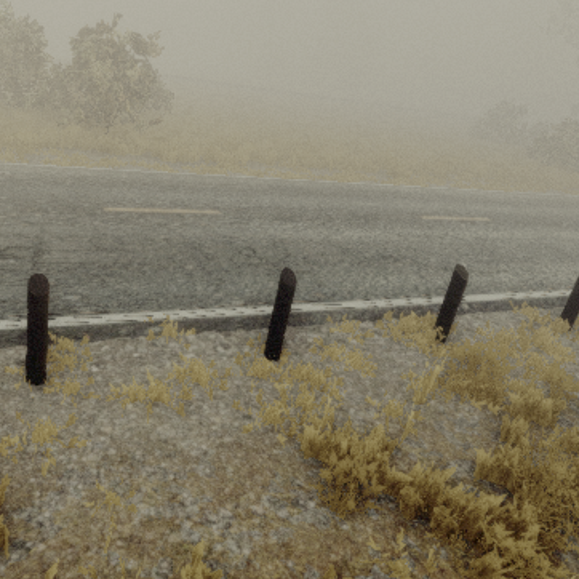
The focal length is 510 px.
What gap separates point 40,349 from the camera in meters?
4.39

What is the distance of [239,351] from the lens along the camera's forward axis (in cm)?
589

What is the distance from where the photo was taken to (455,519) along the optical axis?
430 cm

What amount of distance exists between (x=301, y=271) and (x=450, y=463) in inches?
147

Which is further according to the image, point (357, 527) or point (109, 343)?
point (109, 343)

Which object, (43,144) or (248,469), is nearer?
(248,469)

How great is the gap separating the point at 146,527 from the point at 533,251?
10406mm

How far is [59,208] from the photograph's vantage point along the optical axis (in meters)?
8.16

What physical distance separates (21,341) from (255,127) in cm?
2024

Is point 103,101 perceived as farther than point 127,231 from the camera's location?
Yes

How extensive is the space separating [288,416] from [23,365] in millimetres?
2615

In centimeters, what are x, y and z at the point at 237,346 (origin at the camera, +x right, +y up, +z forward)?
(-63, -65, 597)

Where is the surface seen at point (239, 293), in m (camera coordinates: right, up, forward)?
(-0.71, -0.04, 6.89)

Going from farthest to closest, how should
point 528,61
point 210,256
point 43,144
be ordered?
point 528,61 → point 43,144 → point 210,256

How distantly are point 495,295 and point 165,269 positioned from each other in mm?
5387

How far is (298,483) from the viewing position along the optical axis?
4306 millimetres

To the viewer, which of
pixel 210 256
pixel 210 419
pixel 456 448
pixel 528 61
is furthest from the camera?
pixel 528 61

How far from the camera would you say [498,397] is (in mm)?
6060

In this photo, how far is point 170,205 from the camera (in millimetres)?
9580

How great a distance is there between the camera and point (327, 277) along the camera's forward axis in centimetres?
802

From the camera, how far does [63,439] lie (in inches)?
159
